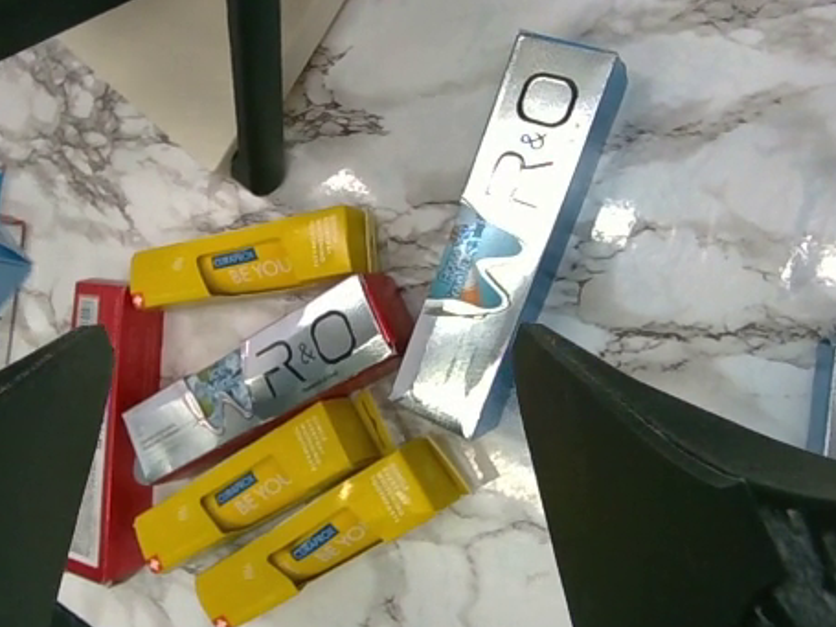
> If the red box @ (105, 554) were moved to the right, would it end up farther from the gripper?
No.
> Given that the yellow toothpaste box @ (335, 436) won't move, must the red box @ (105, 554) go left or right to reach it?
Right.
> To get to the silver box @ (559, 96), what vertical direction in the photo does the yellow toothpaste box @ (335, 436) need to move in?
Up.
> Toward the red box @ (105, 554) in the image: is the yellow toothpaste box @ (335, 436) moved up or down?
Down.
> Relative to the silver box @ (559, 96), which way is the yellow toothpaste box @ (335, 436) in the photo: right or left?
Left.
